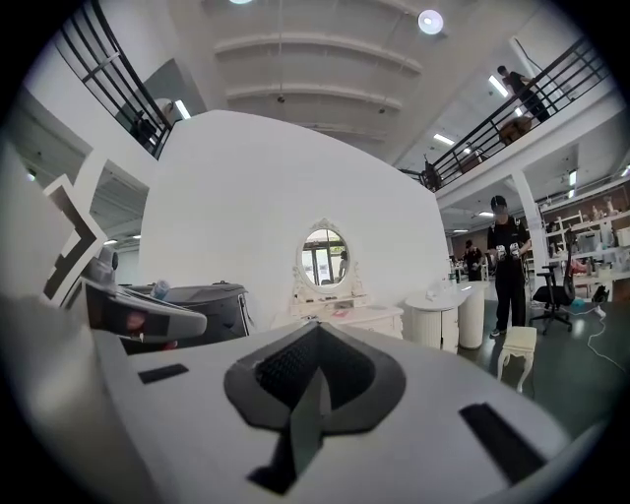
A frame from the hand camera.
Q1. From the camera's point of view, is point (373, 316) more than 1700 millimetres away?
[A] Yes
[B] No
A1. B

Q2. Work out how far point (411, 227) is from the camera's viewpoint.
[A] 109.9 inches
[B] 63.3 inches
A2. B

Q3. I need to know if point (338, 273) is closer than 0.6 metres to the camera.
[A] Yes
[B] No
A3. B

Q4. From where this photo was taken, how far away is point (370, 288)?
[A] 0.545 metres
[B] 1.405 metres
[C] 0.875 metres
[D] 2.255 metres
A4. B

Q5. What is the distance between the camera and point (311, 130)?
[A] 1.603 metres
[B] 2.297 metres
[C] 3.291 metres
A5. A

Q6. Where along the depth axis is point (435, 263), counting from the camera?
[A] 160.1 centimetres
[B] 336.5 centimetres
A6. A

